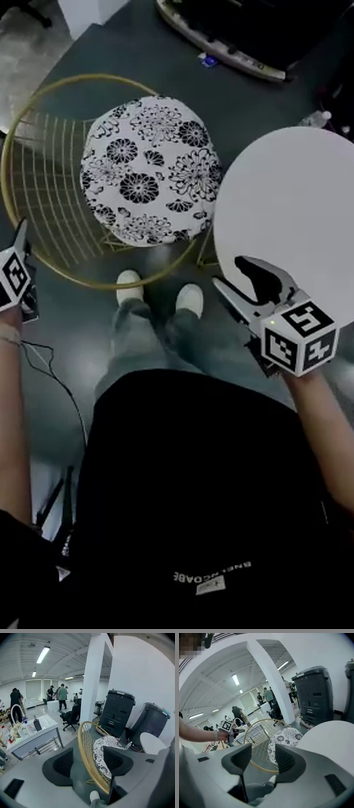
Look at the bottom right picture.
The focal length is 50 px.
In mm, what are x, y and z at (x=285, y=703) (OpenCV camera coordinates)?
(420, -377, 1075)

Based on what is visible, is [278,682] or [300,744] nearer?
[300,744]

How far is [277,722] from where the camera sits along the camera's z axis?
86.76 inches

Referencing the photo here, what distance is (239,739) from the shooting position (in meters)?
1.02

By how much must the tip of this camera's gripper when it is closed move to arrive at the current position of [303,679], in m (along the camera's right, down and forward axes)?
(0.565, -0.635, 0.445)

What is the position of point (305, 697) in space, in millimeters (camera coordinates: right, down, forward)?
(658, -369, 704)

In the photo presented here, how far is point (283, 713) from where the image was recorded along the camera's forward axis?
1.31 metres

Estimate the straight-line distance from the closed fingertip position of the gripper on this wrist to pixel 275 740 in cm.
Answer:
50.9

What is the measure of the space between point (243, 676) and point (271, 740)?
3.75 meters

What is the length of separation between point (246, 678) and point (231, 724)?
4.11 metres

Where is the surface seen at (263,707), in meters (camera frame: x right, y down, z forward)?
(-0.188, -0.998, 3.816)

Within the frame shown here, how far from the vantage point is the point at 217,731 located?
9.28 inches

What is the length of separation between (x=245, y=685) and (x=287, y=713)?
4752 mm

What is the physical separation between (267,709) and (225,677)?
128.99 inches

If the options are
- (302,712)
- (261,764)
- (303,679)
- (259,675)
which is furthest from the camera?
(259,675)

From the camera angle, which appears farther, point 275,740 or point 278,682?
point 278,682

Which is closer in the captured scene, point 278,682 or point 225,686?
point 278,682

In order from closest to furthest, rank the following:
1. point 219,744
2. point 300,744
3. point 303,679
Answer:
point 300,744
point 303,679
point 219,744

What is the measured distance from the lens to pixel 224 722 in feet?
0.90

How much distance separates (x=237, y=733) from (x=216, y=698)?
163.15 inches

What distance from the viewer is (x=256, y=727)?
1085 mm

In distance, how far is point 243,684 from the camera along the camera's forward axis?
138.99 inches

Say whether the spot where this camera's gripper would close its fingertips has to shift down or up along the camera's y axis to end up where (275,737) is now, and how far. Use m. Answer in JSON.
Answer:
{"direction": "down", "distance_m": 0.154}

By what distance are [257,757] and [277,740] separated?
724 mm

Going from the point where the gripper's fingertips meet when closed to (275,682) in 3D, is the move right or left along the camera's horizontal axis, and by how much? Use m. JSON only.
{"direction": "right", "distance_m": 0.209}

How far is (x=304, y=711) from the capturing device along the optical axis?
0.89m

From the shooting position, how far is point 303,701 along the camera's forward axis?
0.79 metres
